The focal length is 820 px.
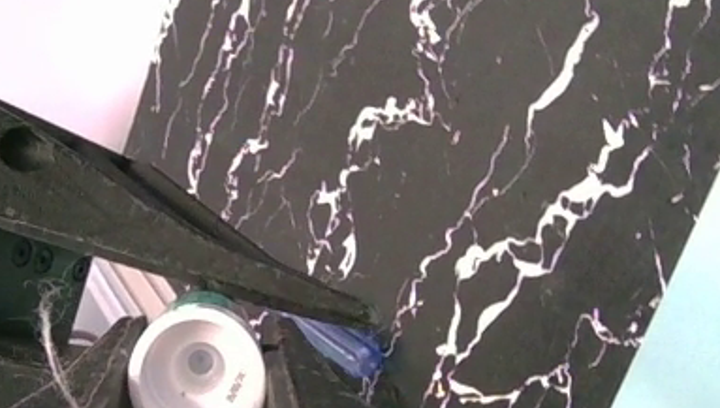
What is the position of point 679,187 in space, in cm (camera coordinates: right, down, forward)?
(12.6, -0.6, 34.7)

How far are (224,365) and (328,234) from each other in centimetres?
38.2

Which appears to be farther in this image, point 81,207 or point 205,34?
point 205,34

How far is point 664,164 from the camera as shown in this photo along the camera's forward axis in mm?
352

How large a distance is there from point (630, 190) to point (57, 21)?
472mm

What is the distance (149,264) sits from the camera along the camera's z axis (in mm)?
150

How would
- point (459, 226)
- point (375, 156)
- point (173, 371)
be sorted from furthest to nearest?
point (375, 156) > point (459, 226) > point (173, 371)

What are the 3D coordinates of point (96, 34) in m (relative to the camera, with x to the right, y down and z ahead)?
(-0.220, -0.142, 0.663)

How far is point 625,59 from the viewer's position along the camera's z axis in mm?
365

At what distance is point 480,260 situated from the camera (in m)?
0.416

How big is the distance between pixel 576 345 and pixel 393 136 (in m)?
0.152

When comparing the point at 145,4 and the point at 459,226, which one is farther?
the point at 145,4

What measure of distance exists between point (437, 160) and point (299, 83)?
0.411 ft

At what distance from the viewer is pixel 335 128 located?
1.625 ft

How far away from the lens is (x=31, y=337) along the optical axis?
0.179 metres

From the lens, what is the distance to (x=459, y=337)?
1.397 ft

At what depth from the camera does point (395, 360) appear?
0.457 metres

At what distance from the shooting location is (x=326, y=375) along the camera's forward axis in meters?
0.108

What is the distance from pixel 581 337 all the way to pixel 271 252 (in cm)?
22.6

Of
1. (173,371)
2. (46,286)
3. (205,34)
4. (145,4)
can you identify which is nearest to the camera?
(173,371)

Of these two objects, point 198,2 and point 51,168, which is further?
point 198,2

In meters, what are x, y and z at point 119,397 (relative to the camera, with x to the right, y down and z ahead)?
(-0.034, 0.027, 0.110)

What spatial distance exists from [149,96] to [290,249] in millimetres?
220
